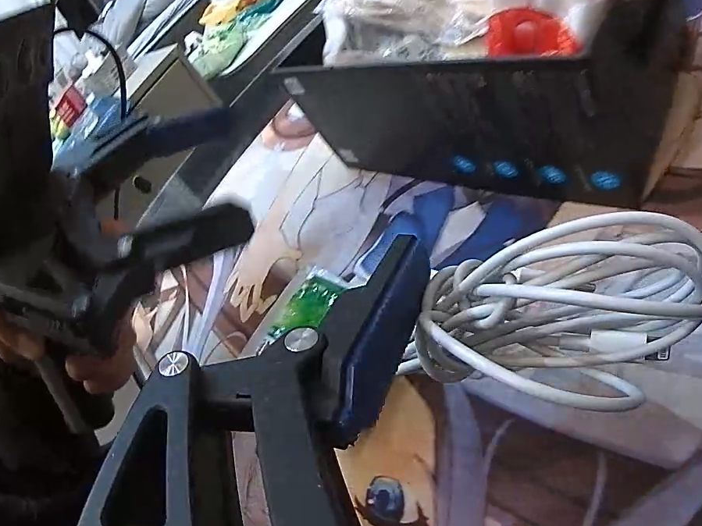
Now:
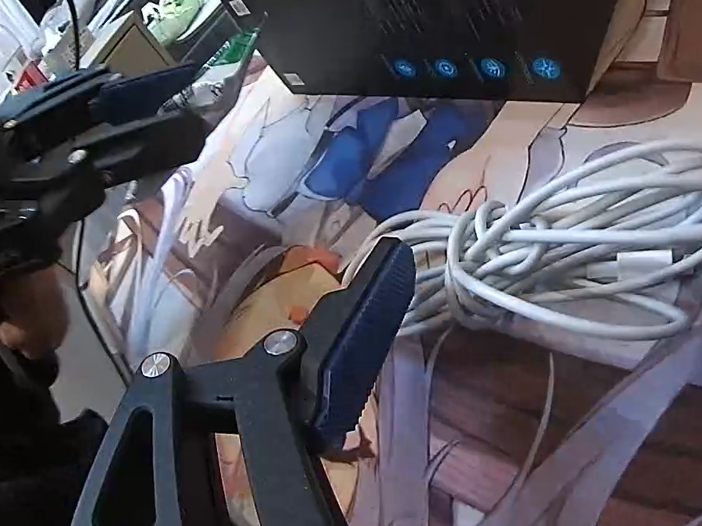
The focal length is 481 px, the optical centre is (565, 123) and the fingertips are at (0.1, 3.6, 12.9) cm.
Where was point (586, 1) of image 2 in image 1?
[644, 110]
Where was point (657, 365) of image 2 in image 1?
[698, 466]
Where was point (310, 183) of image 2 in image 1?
[366, 266]
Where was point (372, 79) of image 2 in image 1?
[428, 166]
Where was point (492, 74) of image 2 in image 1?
[551, 179]
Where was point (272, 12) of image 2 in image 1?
[329, 95]
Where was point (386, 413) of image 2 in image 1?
[445, 493]
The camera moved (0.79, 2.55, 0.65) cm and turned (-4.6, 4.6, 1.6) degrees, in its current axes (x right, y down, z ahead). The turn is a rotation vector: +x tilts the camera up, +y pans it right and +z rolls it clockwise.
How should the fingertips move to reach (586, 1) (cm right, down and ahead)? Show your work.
Same point in image 1: (644, 110)
Lens distortion: small
Corrected for the turn = (644, 110) rotated by (4.6, -4.6, -1.6) degrees = (604, 70)
Parallax in y = 70 - 1 = 69 px
Pixels from centre = 70 - 123 = -53 px
Depth = (focal length * move down - pixels from centre * move ahead) / parallax = (481 * 2.55 - (-53) * 0.65) / 69 = (1226.55 - (-34.45)) / 69 = 1261 / 69 = 18.3 cm
Right of the camera ≈ 0.8 cm
Down from the camera ≈ -4.8 cm
From the fingertips = (right, down, depth) - fingertips = (0.8, -4.8, 18.3) - (0.1, 3.6, 12.9) = (0.7, -8.4, 5.4) cm
If I closed now, would that point be between the fingertips? no
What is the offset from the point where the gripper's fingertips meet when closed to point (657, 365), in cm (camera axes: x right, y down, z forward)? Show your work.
Same point in image 1: (698, 466)
Lens distortion: too large to triangulate
Depth by eye ≈ 11.2 cm
Right of the camera ≈ 2.4 cm
Down from the camera ≈ 6.3 cm
From the fingertips = (right, down, depth) - fingertips = (2.4, 6.3, 11.2) - (0.1, 3.6, 12.9) = (2.3, 2.7, -1.7) cm
If I closed now, would that point be between the fingertips? no
